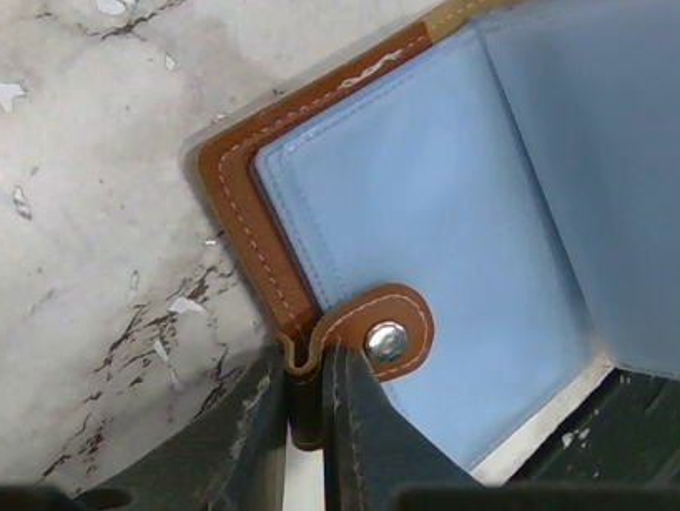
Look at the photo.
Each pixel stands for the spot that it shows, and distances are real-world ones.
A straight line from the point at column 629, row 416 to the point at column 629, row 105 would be 11.4 cm long.
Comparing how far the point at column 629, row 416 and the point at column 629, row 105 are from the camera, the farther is the point at column 629, row 416.
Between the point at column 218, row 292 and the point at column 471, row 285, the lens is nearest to the point at column 218, row 292.
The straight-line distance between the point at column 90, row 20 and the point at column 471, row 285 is 9.8 cm.
